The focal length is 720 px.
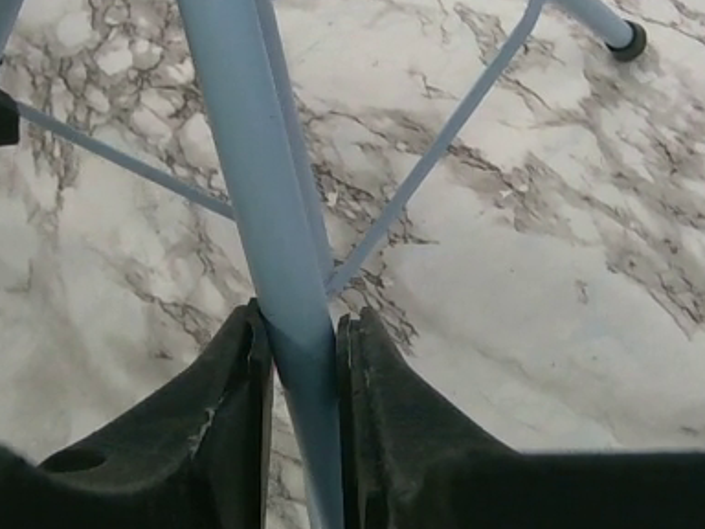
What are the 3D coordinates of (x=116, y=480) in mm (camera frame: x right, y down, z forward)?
(-21, 19, 65)

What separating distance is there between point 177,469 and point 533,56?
1.228 ft

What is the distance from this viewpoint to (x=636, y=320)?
0.320m

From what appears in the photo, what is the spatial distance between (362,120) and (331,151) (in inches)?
1.02

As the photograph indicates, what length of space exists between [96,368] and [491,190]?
0.681ft

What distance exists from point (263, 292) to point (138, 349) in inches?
8.50

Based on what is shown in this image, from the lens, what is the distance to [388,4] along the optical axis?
428mm

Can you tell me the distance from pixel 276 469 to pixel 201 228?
0.128m

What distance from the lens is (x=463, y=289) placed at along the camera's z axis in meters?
0.335

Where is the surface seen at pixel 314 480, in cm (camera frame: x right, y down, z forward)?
(-0.8, 4.5, 15.1)

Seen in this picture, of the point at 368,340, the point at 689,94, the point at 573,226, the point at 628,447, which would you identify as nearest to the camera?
the point at 368,340

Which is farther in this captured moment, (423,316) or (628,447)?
(423,316)

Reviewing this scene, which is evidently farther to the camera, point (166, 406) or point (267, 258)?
point (267, 258)

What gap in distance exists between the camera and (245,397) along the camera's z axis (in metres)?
0.099

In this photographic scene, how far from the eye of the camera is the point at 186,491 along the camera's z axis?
0.064 metres

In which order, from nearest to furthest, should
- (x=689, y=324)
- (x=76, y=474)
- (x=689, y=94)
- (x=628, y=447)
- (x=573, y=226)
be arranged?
(x=76, y=474)
(x=628, y=447)
(x=689, y=324)
(x=573, y=226)
(x=689, y=94)

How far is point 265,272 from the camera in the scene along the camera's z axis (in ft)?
0.448

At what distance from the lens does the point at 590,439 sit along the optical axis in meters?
0.297

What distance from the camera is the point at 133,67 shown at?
42.3 centimetres

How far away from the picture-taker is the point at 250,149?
12.8 centimetres

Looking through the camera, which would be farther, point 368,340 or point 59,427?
point 59,427

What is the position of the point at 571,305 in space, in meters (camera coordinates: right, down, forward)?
(0.098, 0.018, 0.326)

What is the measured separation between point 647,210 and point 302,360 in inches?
10.11
